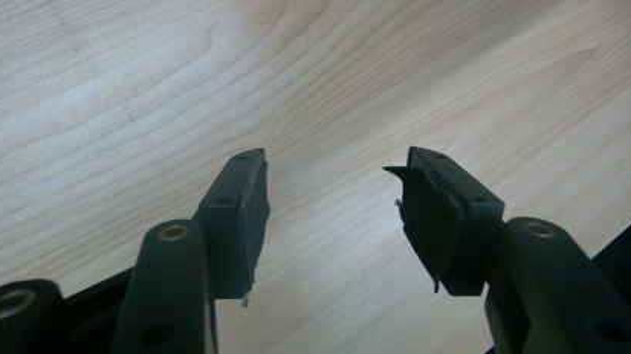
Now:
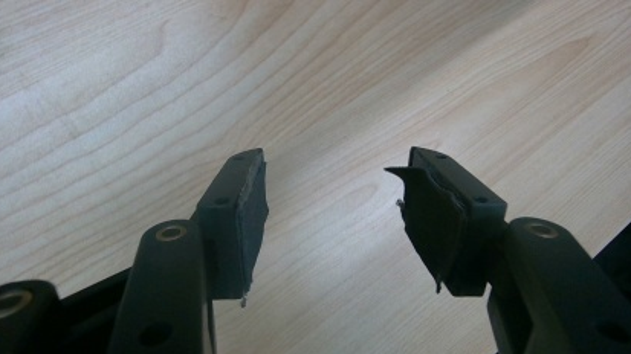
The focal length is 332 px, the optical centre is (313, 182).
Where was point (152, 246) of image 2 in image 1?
on the gripper
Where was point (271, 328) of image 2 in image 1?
[295, 299]
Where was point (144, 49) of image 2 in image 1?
[194, 47]
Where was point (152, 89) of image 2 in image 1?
[199, 81]
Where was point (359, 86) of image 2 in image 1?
[381, 85]
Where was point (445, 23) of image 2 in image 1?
[459, 32]
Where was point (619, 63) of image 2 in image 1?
[623, 73]
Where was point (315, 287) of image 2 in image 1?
[336, 264]
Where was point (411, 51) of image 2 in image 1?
[428, 56]
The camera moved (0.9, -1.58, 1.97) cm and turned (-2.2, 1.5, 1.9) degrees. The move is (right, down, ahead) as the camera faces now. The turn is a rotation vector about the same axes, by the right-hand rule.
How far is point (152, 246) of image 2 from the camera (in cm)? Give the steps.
Same point in image 1: it moves with the camera, so can't triangulate
Estimated depth ≈ 7.1 cm
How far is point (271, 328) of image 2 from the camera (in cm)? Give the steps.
Same point in image 1: (295, 299)
Lens distortion: small
Without the rotation = (295, 299) rotated by (2.2, -1.5, -1.9) degrees = (290, 286)
Shift in y = 286 - 328 = -42 px
Pixels from centre = 286 - 182 = 104 px
Depth = (focal length · move down - pixels from centre · move ahead) / shift = (332 · (-1.58) - 104 · 1.97) / (-42) = (-524.56 - 204.88) / (-42) = -729.44 / (-42) = 17.4 cm
